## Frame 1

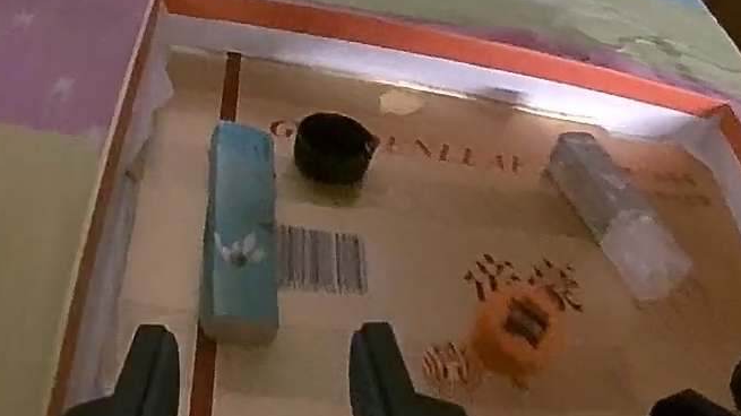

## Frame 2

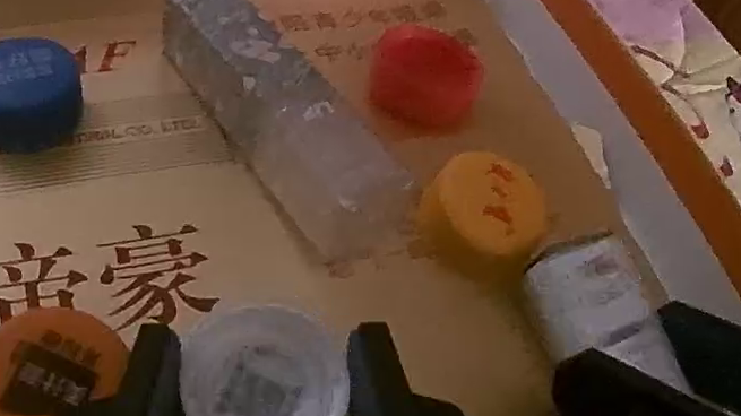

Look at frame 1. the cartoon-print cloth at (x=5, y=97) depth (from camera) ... 10.3 in
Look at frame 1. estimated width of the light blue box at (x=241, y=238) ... 0.9 in
